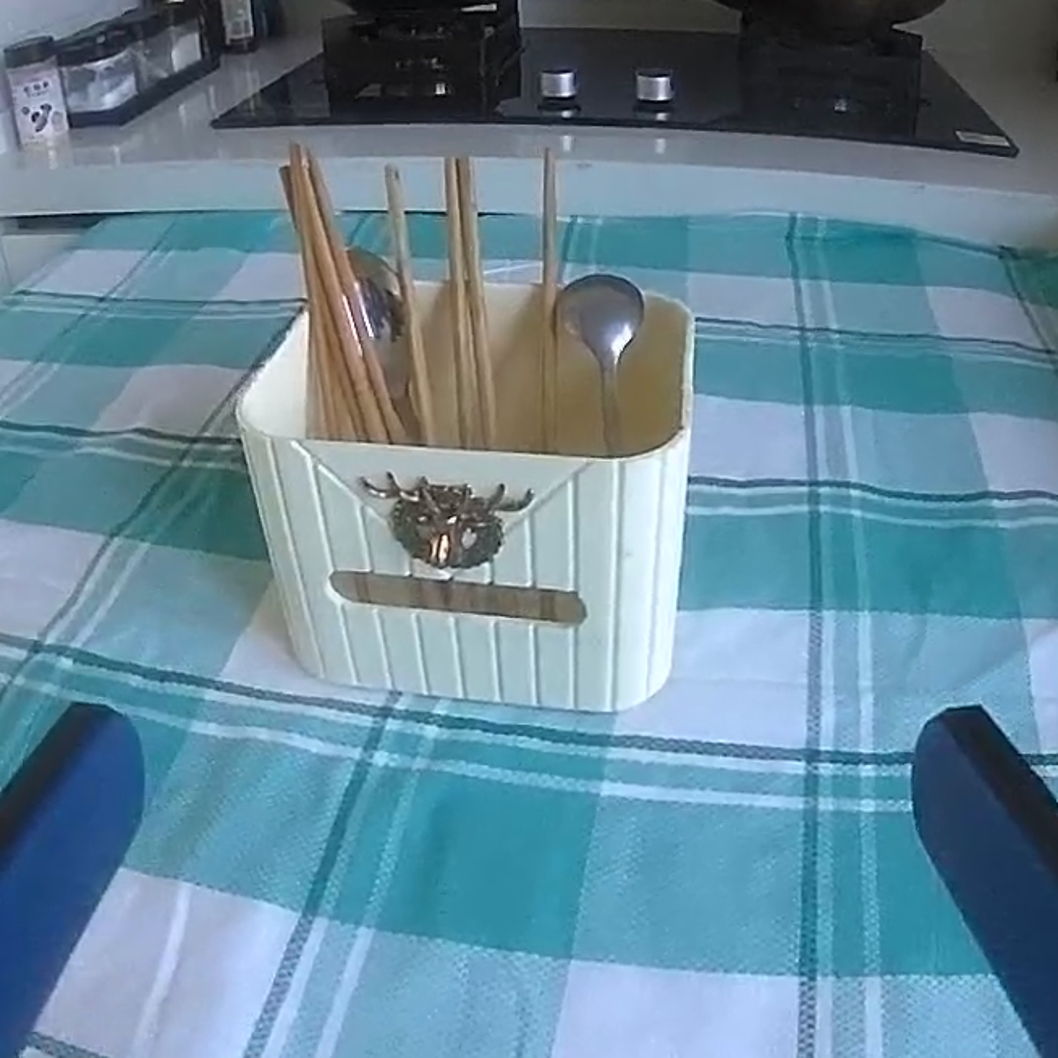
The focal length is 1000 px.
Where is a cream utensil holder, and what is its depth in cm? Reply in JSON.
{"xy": [507, 576], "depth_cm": 35.1}
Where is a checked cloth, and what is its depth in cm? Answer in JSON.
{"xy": [461, 1052], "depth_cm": 26.6}
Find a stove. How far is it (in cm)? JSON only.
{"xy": [461, 65], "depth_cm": 98.2}
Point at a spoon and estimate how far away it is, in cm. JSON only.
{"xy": [597, 314], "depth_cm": 41.0}
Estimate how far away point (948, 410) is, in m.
0.553
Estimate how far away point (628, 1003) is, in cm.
27.9
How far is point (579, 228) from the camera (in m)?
0.776
